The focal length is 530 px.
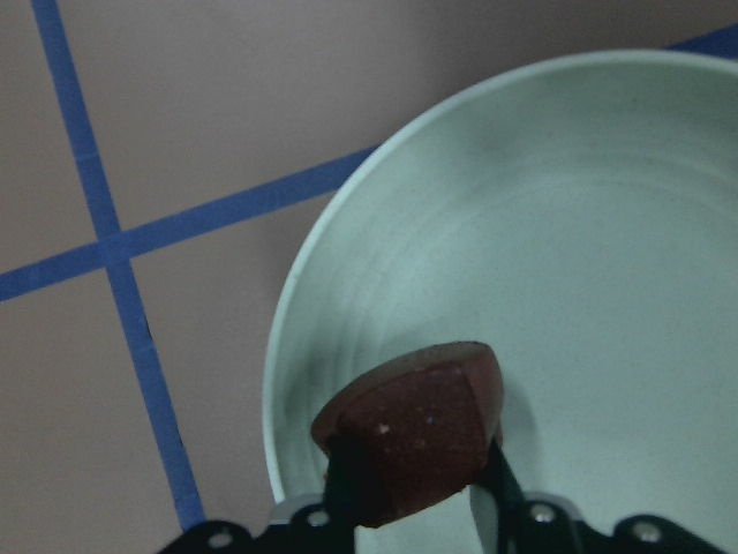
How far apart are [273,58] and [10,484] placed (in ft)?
0.645

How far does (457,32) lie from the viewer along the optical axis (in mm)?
186

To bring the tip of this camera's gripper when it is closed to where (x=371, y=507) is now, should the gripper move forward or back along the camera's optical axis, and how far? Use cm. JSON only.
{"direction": "back", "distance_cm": 2.0}

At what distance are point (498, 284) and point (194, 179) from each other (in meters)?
0.118

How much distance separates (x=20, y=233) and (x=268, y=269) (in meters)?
0.102

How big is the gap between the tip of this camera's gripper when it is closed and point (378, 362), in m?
0.038

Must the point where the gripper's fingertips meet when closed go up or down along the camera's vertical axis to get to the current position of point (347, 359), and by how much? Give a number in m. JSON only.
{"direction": "up", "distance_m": 0.030}

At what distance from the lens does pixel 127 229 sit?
20.3cm

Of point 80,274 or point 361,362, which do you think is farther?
point 80,274

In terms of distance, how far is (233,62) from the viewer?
0.197 meters

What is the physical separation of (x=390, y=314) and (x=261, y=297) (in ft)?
0.164

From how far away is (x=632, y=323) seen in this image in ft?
0.578

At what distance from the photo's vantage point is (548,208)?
180 millimetres

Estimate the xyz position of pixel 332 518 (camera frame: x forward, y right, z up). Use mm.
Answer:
(112, -9, -51)

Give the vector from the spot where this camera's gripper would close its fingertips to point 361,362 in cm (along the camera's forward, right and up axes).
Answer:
(2.1, -1.6, 2.9)

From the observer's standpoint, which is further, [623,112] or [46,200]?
[46,200]

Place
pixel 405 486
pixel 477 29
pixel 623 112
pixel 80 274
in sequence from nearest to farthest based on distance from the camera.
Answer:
pixel 405 486 → pixel 623 112 → pixel 477 29 → pixel 80 274

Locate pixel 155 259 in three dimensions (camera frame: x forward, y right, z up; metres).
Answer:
(0.202, -0.083, 0.006)

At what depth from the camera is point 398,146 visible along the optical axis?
0.162 meters

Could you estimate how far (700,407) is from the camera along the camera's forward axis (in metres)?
0.174

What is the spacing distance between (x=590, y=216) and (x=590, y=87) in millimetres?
42

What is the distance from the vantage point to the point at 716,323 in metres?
0.173

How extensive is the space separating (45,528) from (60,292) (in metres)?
0.094

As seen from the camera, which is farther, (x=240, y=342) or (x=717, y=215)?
(x=240, y=342)

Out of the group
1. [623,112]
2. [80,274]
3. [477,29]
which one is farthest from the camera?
[80,274]

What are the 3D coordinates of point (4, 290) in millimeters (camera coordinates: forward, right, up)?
(211, -147, -6)

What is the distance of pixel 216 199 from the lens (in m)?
0.198
